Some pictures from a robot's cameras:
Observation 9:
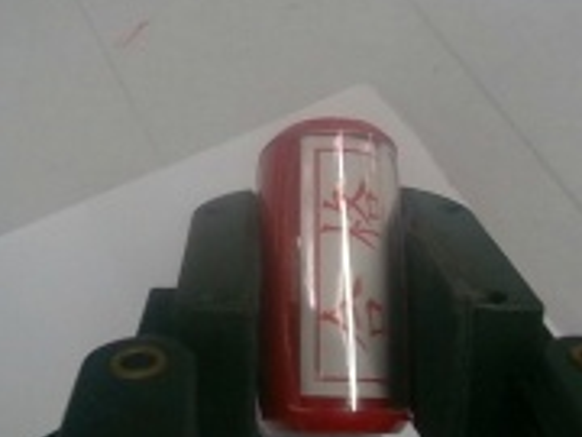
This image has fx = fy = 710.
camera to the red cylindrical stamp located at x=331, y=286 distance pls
9.2 centimetres.

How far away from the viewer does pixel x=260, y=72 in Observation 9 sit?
Pixel x=260, y=72 in Observation 9 sits about 20.5 centimetres away.

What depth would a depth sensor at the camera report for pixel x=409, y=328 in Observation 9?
Its depth is about 9.3 centimetres.

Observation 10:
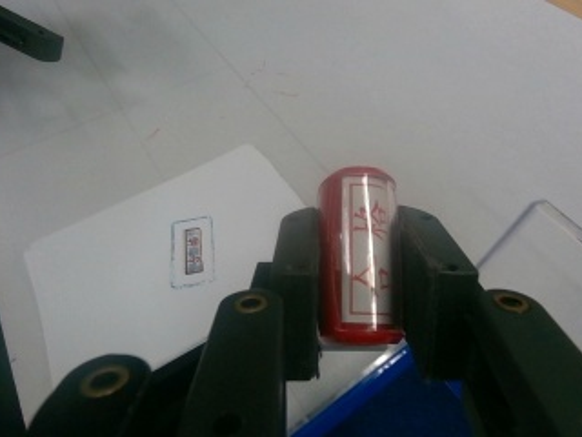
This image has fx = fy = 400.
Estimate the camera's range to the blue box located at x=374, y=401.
Roughly 16.8 centimetres from the viewpoint.

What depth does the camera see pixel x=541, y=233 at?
It's roughly 22.4 centimetres from the lens.

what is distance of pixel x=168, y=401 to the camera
Around 6.5 centimetres.

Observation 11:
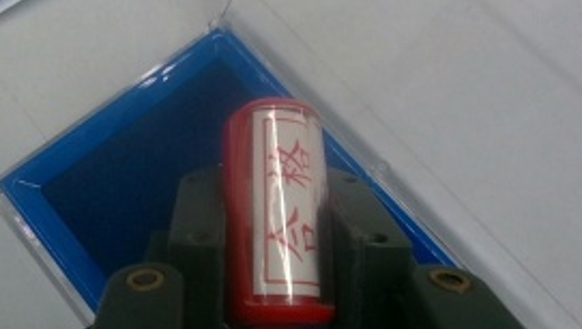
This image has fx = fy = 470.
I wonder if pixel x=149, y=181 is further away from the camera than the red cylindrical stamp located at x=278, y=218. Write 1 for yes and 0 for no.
1

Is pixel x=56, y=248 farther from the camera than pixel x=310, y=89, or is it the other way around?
Pixel x=310, y=89 is further.

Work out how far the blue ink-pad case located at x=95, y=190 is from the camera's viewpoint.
That's 12.4 centimetres.

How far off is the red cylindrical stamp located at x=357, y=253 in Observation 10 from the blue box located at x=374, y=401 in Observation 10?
Just about 10.6 centimetres.

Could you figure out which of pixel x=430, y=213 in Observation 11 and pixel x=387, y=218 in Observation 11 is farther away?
Pixel x=430, y=213 in Observation 11 is further.

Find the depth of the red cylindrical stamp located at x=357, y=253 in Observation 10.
That's 9.1 centimetres.

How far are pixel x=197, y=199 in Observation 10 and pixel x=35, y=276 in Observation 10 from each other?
Just about 9.7 centimetres.

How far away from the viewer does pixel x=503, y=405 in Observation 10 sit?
It's about 5.9 centimetres away.

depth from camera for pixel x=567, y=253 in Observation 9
Pixel x=567, y=253 in Observation 9 sits about 18.1 centimetres away.

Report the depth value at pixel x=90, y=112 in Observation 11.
12.9 centimetres, roughly.

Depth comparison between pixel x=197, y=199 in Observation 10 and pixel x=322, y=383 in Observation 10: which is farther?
Pixel x=197, y=199 in Observation 10 is the farther one.

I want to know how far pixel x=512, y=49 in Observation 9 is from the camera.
Close to 21.0 centimetres.

